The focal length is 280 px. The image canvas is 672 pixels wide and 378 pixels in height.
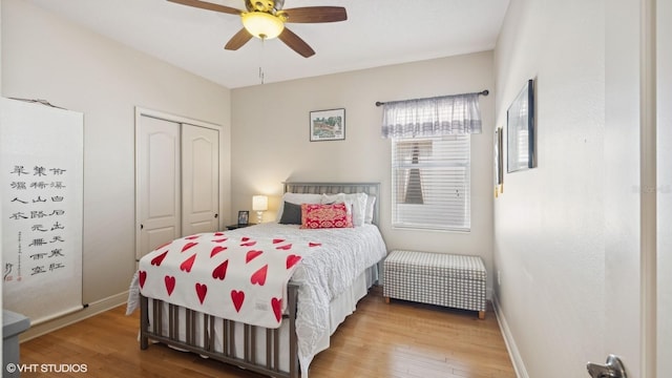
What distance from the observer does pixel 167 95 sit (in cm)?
359

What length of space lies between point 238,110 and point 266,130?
633 mm

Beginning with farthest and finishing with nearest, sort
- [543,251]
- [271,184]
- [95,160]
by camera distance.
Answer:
[271,184] → [95,160] → [543,251]

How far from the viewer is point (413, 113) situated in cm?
346

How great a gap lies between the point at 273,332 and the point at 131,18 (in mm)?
3044

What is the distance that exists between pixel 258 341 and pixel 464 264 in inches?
82.9

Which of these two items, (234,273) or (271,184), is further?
(271,184)

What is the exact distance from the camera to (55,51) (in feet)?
8.46

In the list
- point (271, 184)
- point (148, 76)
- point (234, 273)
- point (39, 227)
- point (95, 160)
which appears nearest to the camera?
point (234, 273)

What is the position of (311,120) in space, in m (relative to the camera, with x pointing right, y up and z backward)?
(-0.35, 0.97, -4.03)

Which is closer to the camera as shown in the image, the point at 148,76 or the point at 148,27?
the point at 148,27

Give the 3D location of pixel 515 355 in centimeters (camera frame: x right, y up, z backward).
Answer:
(128, -119, -203)

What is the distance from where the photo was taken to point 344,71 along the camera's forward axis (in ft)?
12.5

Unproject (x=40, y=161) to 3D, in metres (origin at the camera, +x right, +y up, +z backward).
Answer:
(-2.51, 0.24, -2.41)

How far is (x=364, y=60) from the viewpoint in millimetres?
3496

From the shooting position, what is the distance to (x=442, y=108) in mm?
3334

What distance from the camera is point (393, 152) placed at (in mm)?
3615

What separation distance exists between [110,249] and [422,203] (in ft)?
11.6

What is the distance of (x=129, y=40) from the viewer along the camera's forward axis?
3.04m

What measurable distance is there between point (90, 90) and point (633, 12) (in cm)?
384

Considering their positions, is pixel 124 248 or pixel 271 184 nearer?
pixel 124 248

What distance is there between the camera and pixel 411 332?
2.52 meters

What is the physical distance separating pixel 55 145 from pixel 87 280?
1.33 meters
